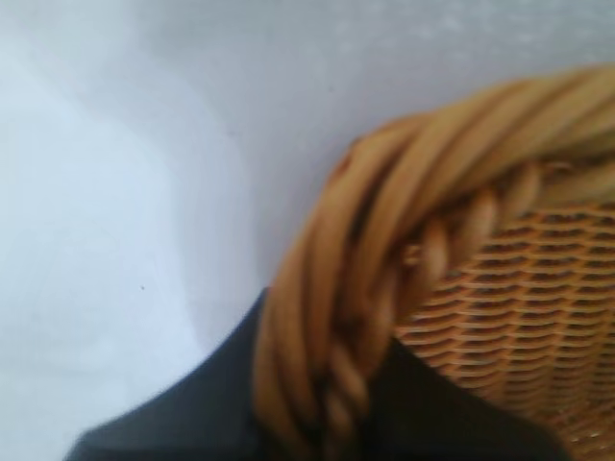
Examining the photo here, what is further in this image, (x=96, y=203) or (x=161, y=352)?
(x=161, y=352)

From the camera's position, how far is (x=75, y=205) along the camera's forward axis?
0.146 meters

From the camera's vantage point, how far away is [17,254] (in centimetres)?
14.9

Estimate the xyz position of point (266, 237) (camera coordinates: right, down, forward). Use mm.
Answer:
(-16, 7, 164)

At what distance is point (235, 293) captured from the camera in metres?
0.171

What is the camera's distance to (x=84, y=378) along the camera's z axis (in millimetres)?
172

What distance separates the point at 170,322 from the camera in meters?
0.170

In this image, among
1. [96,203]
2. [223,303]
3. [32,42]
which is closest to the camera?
[32,42]

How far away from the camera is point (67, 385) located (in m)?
0.172

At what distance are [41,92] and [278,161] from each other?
6.7 cm

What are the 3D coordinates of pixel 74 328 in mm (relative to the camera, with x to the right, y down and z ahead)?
(-78, 36, 163)

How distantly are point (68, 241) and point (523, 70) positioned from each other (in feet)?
0.496

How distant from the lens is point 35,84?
0.131 metres

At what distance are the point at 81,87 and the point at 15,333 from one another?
0.083 meters

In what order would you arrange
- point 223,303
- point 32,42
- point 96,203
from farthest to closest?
1. point 223,303
2. point 96,203
3. point 32,42

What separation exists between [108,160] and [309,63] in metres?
0.064

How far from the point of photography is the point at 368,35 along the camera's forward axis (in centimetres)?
14.5

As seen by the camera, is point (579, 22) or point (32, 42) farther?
point (579, 22)

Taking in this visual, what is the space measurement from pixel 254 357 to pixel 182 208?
0.081 m

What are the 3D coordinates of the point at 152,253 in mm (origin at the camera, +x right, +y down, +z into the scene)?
(-51, 11, 158)

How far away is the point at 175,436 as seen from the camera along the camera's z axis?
0.057 metres

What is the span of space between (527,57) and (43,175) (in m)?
0.150
